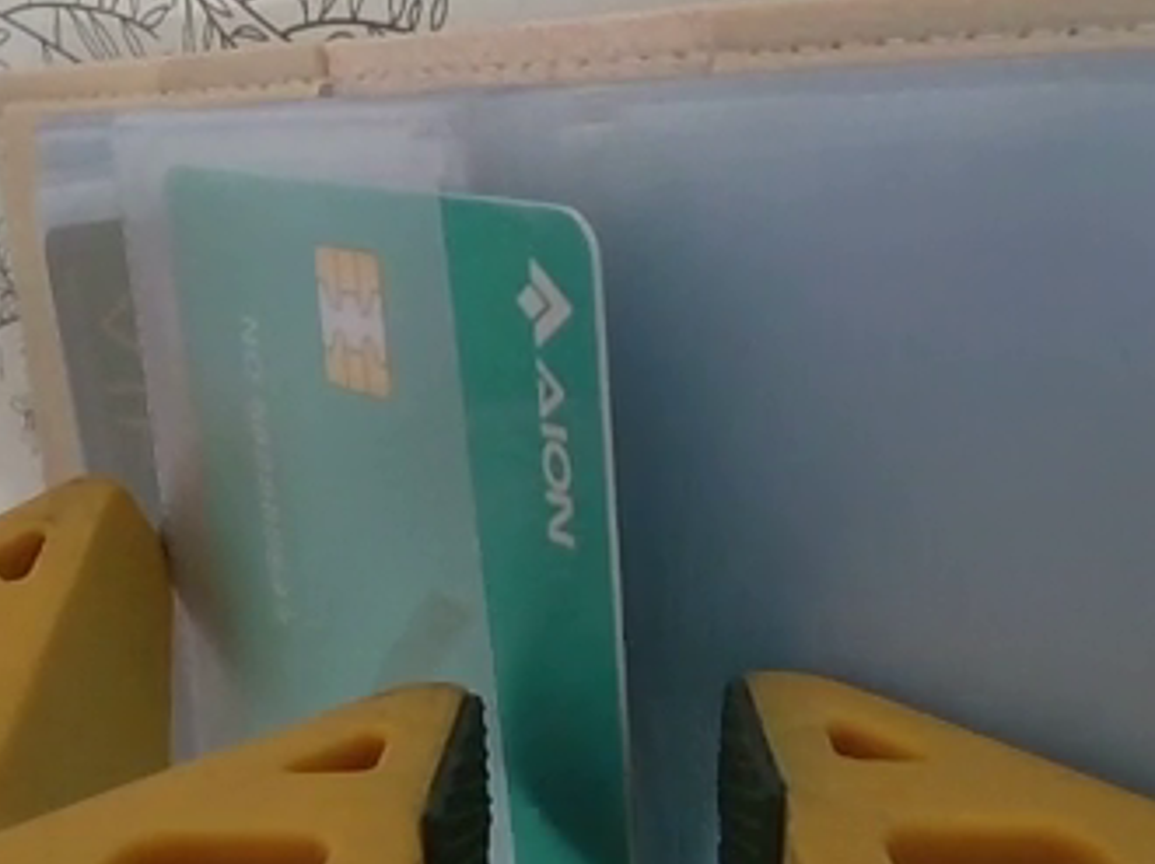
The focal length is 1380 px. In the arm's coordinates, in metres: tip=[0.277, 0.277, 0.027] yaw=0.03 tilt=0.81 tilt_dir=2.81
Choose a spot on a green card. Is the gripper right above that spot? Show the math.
Green card: pixel (421, 425)
Going straight down, the gripper lands at: (657, 719)
Gap right in the picture ≈ -0.024 m
Gap up in the picture ≈ 0.017 m
Picture right, in the arm's axes = (cos(yaw), sin(yaw)) = (cos(0.03), sin(0.03)) = (1.000, 0.030)
Picture up, in the arm's axes = (-sin(yaw), cos(yaw)) = (-0.030, 1.000)
Move = gap right × picture right + gap up × picture up = -0.024 × (1.000, 0.030) + 0.017 × (-0.030, 1.000) = (-0.025, 0.016) m
Goal = tip + move = (0.277, 0.277) + (-0.025, 0.016) = (0.252, 0.293) m
Length of the move = √((-0.025)² + 0.016²) = 0.030 m
Lined up (within 0.02 m)? 0.030 ≥ 0.02, so no
